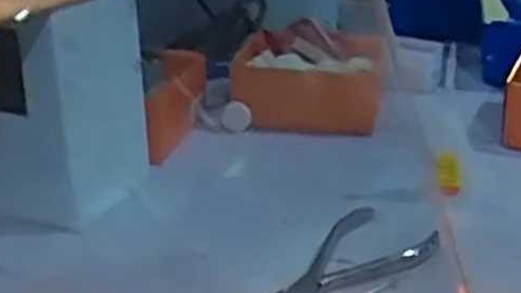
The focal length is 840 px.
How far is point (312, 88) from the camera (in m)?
0.674
